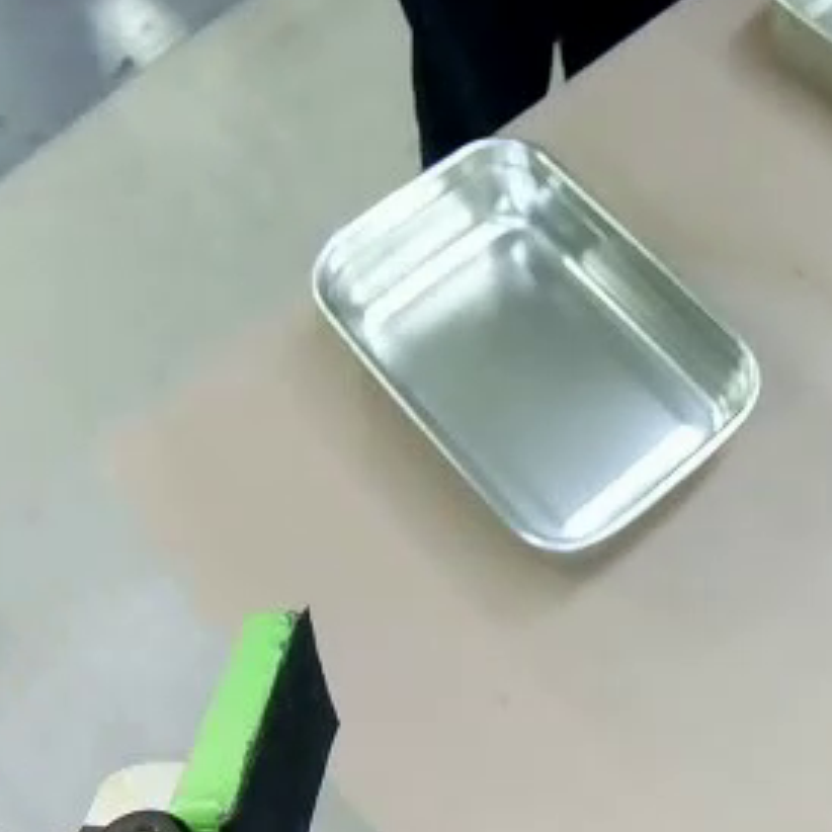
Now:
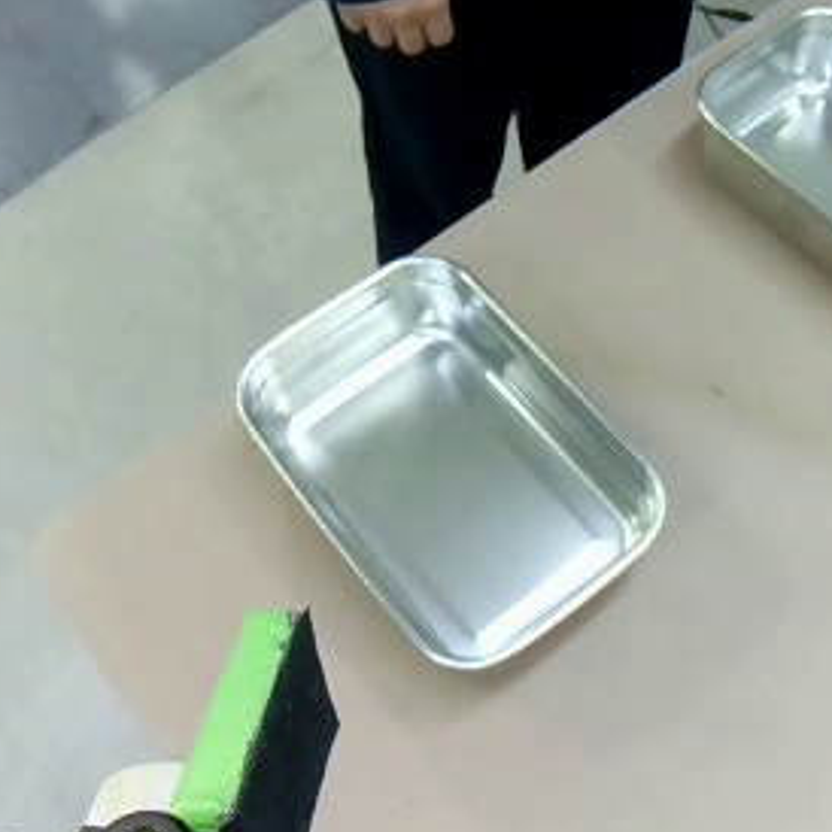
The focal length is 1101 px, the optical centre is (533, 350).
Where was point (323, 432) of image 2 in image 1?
[398, 324]
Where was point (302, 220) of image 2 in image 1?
[339, 154]
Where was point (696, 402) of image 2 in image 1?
[779, 283]
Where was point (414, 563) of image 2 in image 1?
[499, 452]
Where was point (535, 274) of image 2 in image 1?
[608, 161]
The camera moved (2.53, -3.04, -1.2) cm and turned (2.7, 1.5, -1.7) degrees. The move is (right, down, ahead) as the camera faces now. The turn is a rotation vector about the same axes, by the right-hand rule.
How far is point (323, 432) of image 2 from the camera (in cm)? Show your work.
Same point in image 1: (398, 324)
Lens distortion: small
Without the rotation = (398, 324) rotated by (-2.7, -1.5, 1.7) degrees = (369, 371)
Disparity in y = 371 - 432 = -61 px
Pixels from centre = 371 - 350 = 21 px
Depth = (focal length × move down - pixels from centre × move ahead) / disparity = (1101 × (-3.04) - 21 × (-1.2)) / (-61) = (-3347.04 - (-25.2)) / (-61) = -3321.84 / (-61) = 54.5 cm
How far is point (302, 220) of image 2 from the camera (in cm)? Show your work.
Same point in image 1: (339, 154)
Lens distortion: small
Without the rotation = (339, 154) rotated by (-2.7, -1.5, 1.7) degrees = (316, 200)
Disparity in y = 200 - 220 = -20 px
Pixels from centre = 200 - 350 = -150 px
Depth = (focal length × move down - pixels from centre × move ahead) / disparity = (1101 × (-3.04) - (-150) × (-1.2)) / (-20) = (-3347.04 - 180) / (-20) = -3527.04 / (-20) = 176.4 cm
